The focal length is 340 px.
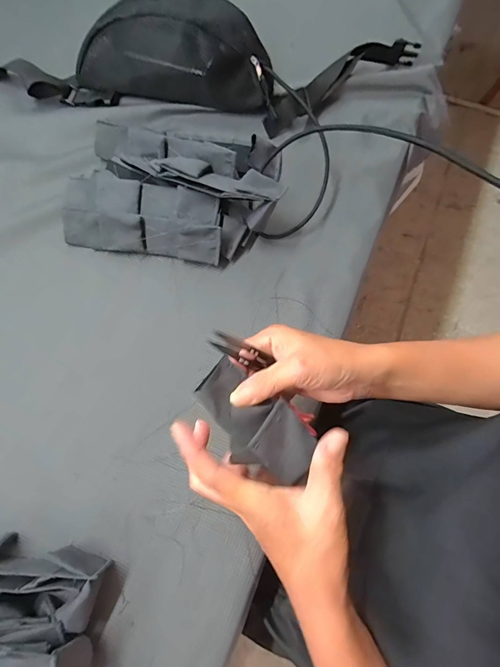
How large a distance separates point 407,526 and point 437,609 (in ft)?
0.199

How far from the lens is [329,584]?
0.201 metres

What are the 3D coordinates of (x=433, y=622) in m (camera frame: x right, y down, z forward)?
(0.109, 0.173, 0.201)

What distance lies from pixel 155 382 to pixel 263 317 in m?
0.153

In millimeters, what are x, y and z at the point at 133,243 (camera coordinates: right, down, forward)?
(-146, -109, 423)

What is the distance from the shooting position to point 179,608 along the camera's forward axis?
31.4 centimetres

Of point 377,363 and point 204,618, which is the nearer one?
point 377,363

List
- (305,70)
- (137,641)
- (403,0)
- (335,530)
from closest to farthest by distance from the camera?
(335,530) → (137,641) → (403,0) → (305,70)

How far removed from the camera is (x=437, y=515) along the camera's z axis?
9.28 inches

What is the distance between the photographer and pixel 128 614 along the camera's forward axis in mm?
306

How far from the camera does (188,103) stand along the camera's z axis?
53.6 centimetres

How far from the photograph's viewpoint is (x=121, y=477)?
347 mm

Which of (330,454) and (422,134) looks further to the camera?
(422,134)

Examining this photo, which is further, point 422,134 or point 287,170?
point 422,134

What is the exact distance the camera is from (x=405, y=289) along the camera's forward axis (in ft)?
4.680

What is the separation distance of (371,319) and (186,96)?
102.0cm

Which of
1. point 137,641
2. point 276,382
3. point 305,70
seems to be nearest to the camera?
point 276,382

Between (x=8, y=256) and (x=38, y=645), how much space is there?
424mm

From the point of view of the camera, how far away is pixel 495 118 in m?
1.741

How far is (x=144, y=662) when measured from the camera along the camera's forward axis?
297mm

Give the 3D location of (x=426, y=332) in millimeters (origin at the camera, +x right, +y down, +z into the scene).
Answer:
(641, 6, 1316)

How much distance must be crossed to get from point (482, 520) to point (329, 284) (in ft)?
0.959

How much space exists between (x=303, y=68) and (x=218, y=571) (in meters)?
1.218
